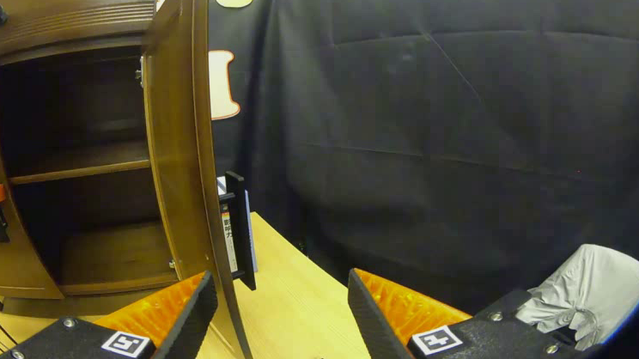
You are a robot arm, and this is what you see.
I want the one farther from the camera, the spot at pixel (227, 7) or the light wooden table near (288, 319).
The spot at pixel (227, 7).
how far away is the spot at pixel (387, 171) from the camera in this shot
730 mm.
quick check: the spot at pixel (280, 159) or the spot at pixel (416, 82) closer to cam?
The spot at pixel (416, 82).
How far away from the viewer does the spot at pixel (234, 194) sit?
228 mm.
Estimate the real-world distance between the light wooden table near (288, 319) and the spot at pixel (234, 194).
409 mm.
